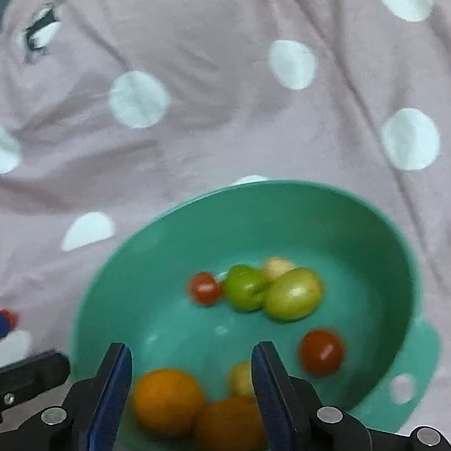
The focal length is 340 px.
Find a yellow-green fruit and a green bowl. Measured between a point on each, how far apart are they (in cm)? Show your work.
Yellow-green fruit: pixel (294, 296), depth ≈ 23.0 cm
Green bowl: pixel (135, 303), depth ≈ 26.2 cm
Difference in the image plane ≈ 11.5 cm
Depth difference = 26.2 - 23.0 = 3.2 cm
Straight-line distance = √(difference in the image plane² + depth difference²) = √(11.5² + 3.2²) = 11.9 cm
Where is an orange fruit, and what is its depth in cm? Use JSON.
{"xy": [166, 399], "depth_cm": 19.0}
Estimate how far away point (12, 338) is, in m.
0.364
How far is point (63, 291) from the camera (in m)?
0.380
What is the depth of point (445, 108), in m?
0.263
